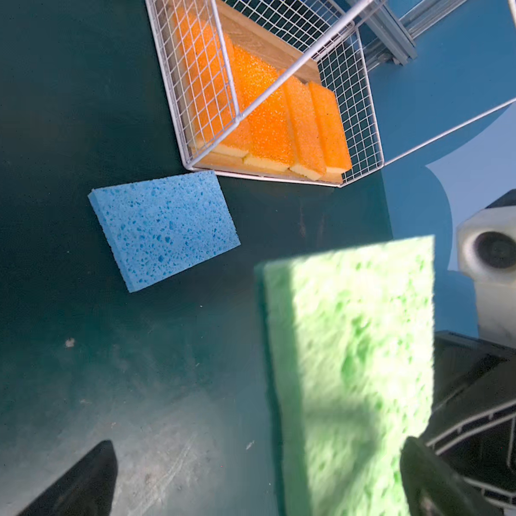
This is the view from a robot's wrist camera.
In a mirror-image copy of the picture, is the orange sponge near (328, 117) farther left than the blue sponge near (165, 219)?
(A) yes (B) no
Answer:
A
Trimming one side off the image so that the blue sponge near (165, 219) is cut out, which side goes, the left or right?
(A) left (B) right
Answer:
A
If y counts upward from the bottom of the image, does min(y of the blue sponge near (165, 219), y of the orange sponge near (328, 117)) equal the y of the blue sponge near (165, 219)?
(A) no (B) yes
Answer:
B
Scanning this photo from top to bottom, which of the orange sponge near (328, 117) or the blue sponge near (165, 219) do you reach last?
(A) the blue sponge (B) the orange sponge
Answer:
A
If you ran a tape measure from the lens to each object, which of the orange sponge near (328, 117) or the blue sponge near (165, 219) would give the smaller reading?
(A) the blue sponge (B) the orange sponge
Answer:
A
